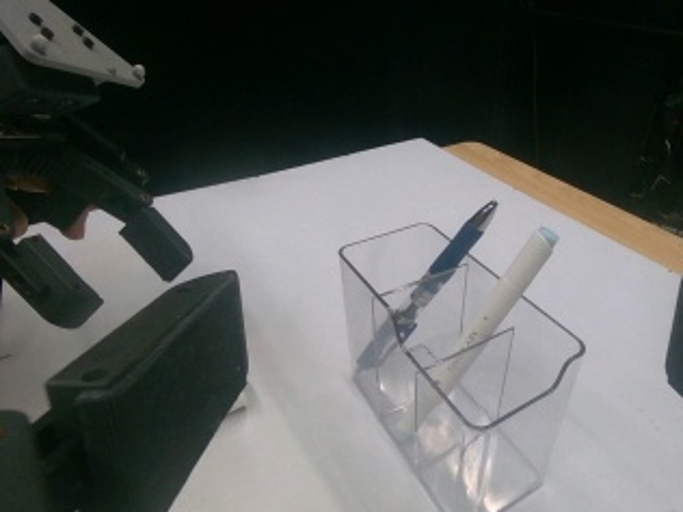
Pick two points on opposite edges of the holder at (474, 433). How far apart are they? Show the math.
Physical size ~ 15.4 cm
Edge pixels: (382, 234), (543, 475)
Apparent size = sqrt((543 - 382)**2 + (475 - 234)**2) = 290 px
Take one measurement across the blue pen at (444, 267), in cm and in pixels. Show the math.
Physical size ~ 11.7 cm
Edge pixels: (365, 368), (496, 204)
Apparent size = sqrt((496 - 365)**2 + (368 - 204)**2) = 210 px
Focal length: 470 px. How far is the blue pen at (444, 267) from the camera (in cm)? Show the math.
Depth = focal length * physical size / apparent size = 470 * 11.7 / 210 = 26.2 cm
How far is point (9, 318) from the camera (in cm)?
35.7
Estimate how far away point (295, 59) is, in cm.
98.4
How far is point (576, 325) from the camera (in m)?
0.357
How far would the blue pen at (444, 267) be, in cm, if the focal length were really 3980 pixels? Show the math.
Depth = focal length * physical size / apparent size = 3980 * 11.7 / 210 = 221.7 cm
